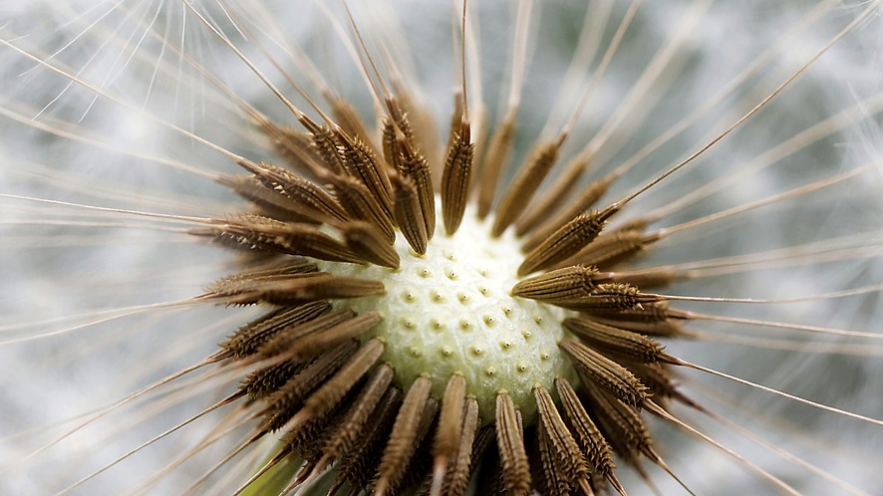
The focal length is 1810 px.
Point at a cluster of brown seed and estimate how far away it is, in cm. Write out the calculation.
Pixel: (349, 365)
Edges: (230, 185), (651, 445)
Apparent size = √((651 − 230)² + (445 − 185)²) = 495 px
Real size ≈ 1.3 cm
Depth = focal length × real size ÷ apparent size = 1810 × 1.3 ÷ 495 = 4.8 cm
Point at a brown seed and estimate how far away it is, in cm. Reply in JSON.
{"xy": [558, 458], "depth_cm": 4.6}
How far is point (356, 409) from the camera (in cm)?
4.5
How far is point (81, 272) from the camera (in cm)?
5.7
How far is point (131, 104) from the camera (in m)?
0.054
